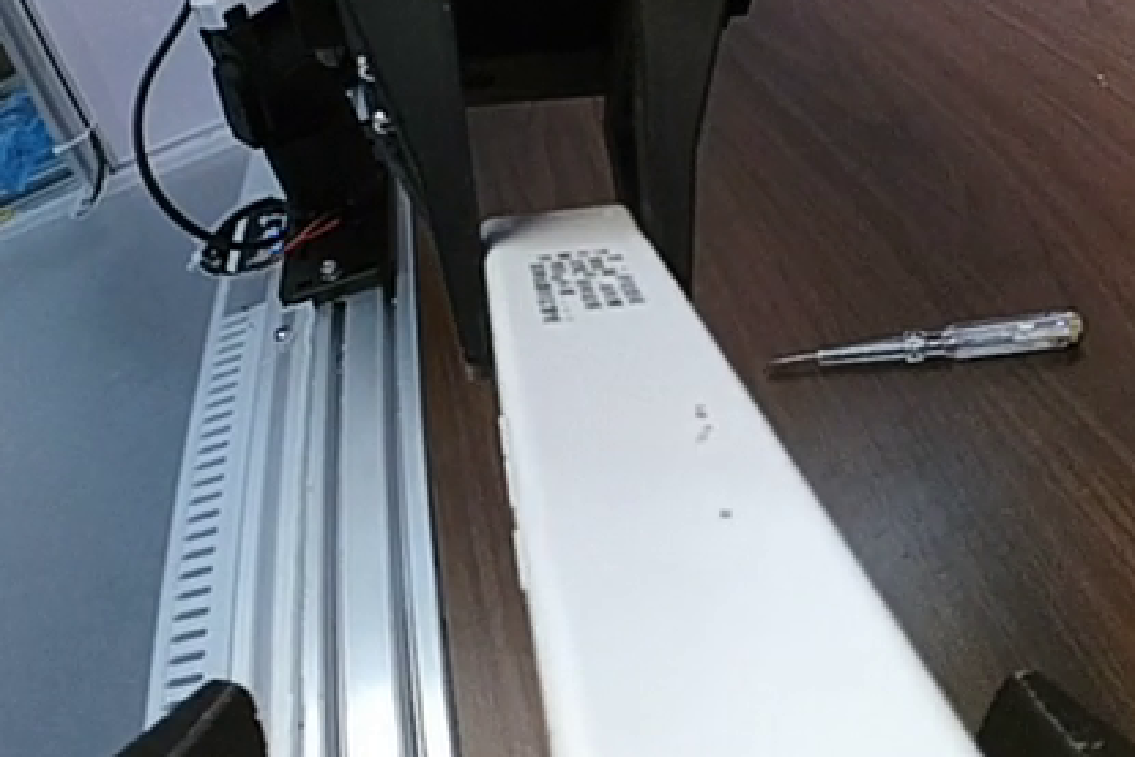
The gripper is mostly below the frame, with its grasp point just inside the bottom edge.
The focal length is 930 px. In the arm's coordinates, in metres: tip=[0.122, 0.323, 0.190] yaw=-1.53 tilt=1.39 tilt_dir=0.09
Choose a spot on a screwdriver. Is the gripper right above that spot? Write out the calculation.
Screwdriver: at (1043, 334)
Going straight down, the gripper lands at: (624, 744)
Error right in the picture ≈ 0.133 m
Error up in the picture ≈ 0.217 m
Picture right, in the arm's axes = (cos(yaw), sin(yaw)) = (cos(-1.53), sin(-1.53)) = (0.041, -0.999)
Picture up, in the arm's axes = (-sin(yaw), cos(yaw)) = (0.999, 0.041)
Move = error right × picture right + error up × picture up = 0.133 × (0.041, -0.999) + 0.217 × (0.999, 0.041) = (0.222, -0.124) m
New position = tip + move = (0.122, 0.323) + (0.222, -0.124) = (0.344, 0.199) m
Distance to move = √(0.222² + (-0.124)²) = 0.254 m
Lined up (within 0.02 m)? 0.254 ≥ 0.02, so no
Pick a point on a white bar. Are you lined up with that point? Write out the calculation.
White bar: at (764, 752)
Going straight down, the gripper lands at: (624, 744)
Error right in the picture ≈ 0.018 m
Error up in the picture ≈ -0.020 m
Picture right, in the arm's axes = (cos(yaw), sin(yaw)) = (cos(-1.53), sin(-1.53)) = (0.041, -0.999)
Picture up, in the arm's axes = (-sin(yaw), cos(yaw)) = (0.999, 0.041)
Move = error right × picture right + error up × picture up = 0.018 × (0.041, -0.999) + (-0.020) × (0.999, 0.041) = (-0.019, -0.019) m
New position = tip + move = (0.122, 0.323) + (-0.019, -0.019) = (0.103, 0.304) m
Distance to move = √((-0.019)² + (-0.019)²) = 0.027 m
Lined up (within 0.02 m)? 0.027 ≥ 0.02, so no
